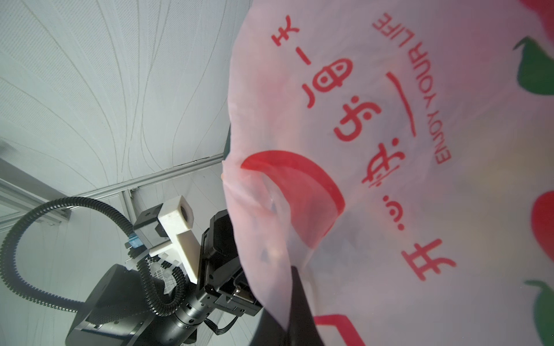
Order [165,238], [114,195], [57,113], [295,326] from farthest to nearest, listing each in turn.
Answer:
[114,195] > [57,113] > [165,238] > [295,326]

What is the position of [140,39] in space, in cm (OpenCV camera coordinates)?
(-27.7, -24.1, 37.9)

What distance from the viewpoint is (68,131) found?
1.514 ft

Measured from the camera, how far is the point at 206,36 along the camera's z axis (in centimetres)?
44.2

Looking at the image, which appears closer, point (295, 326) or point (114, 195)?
point (295, 326)

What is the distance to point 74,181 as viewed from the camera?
0.611 meters

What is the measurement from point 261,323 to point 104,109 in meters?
0.604

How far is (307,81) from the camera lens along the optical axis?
0.109m

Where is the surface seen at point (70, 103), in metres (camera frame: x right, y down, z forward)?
(-0.451, -0.134, 0.412)

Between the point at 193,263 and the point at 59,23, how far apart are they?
412mm

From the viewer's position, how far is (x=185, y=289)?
227 mm

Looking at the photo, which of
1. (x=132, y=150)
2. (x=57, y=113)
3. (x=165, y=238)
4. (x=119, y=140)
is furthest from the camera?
(x=132, y=150)

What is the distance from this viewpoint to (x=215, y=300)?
0.211 metres

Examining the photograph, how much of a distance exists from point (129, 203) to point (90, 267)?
0.699 feet

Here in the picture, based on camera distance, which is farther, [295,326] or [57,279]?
[57,279]

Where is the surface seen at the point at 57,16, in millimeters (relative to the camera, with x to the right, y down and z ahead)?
(-347, -223, 300)

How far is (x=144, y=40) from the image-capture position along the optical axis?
1.255 feet

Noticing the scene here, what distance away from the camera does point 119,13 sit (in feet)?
1.087

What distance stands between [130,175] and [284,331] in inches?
34.57

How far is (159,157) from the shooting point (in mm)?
730

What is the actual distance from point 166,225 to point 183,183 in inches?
28.63

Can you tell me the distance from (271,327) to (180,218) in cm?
16.7

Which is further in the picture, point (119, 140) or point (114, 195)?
point (114, 195)
